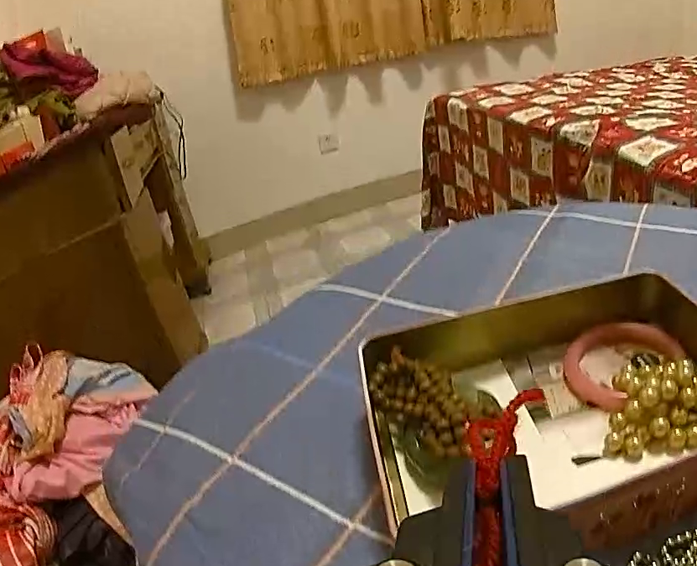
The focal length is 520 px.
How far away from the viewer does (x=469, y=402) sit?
25.9 cm

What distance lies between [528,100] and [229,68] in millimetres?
1402

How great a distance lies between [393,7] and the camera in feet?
6.621

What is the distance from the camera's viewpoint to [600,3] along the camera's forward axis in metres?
2.215

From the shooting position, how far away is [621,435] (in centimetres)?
23.1

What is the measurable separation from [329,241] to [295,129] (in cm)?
53.0

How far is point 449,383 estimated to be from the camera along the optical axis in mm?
273

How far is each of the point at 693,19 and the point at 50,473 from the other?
3.426m

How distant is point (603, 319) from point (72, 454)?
1.009 metres

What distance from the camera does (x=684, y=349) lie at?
27.2 cm

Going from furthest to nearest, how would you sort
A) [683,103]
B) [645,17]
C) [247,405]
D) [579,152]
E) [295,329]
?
[645,17]
[683,103]
[579,152]
[295,329]
[247,405]

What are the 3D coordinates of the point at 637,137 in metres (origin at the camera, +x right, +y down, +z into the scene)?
(0.451, -0.249, 0.718)

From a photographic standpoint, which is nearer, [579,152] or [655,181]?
[655,181]

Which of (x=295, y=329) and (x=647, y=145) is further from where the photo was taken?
(x=647, y=145)

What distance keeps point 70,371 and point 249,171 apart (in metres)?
1.406

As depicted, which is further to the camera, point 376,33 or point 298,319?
point 376,33

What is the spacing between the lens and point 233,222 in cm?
234.6

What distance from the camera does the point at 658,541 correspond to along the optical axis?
0.586 ft

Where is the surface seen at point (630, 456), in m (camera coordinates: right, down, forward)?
(0.141, 0.089, 0.224)

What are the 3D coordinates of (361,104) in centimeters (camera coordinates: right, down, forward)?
(2.7, -80.8, 225.7)

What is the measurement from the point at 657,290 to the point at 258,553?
0.938 feet

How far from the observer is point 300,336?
1.309ft

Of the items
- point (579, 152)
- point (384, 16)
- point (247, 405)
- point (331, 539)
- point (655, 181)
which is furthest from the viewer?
point (384, 16)
